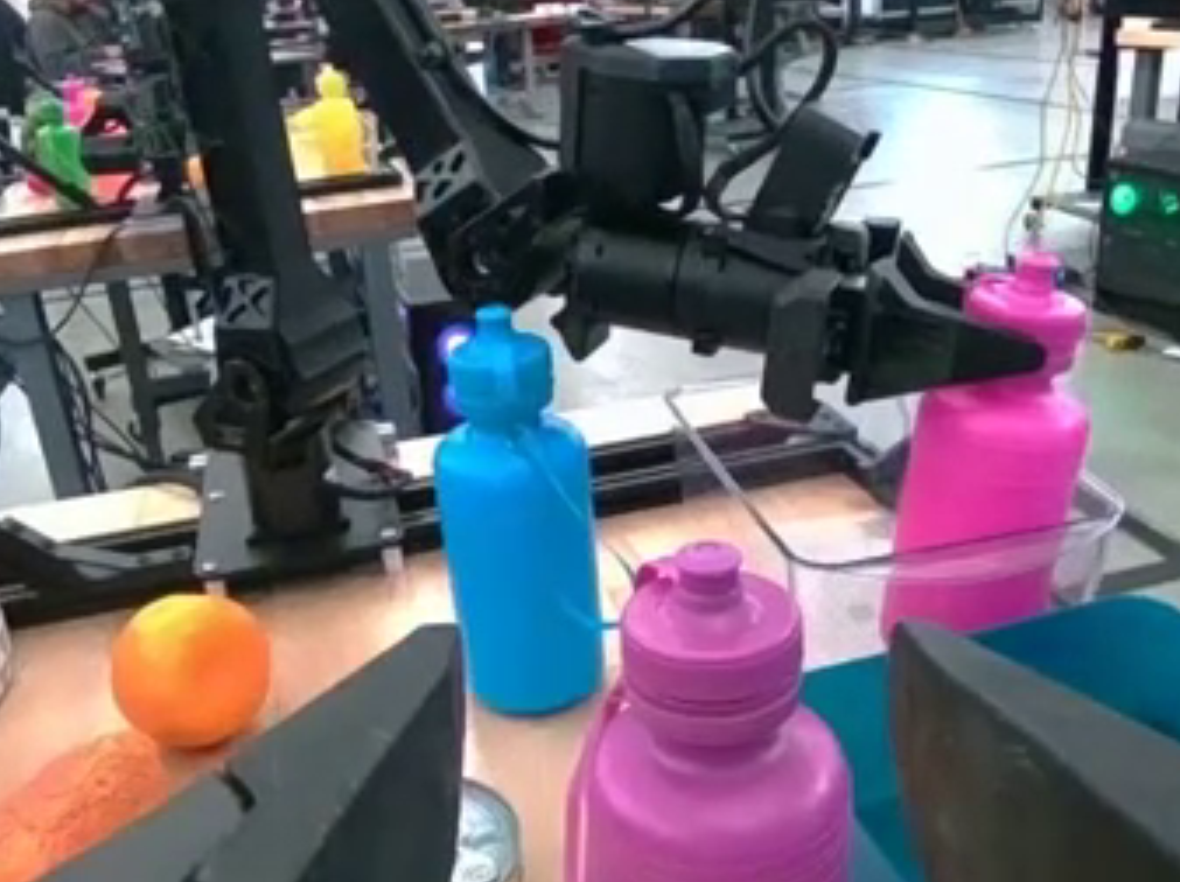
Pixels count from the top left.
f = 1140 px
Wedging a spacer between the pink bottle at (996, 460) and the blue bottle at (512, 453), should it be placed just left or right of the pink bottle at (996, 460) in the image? Left
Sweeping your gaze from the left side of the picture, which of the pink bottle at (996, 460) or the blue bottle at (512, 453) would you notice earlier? The blue bottle
